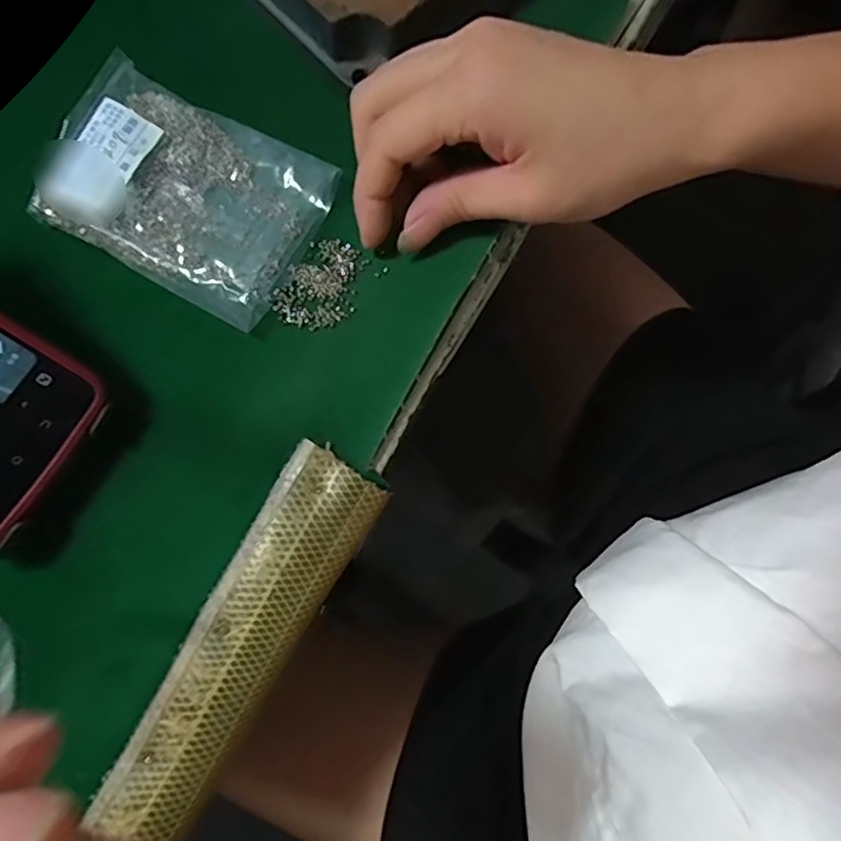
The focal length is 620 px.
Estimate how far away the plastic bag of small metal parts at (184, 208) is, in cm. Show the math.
Opposite edges: (63, 119), (305, 252)
Actual size ~ 11.7 cm
Size in the image = sqrt((305 - 63)**2 + (252 - 119)**2) = 276 px
Depth = focal length * actual size / size in the image = 620 * 11.7 / 276 = 26.3 cm
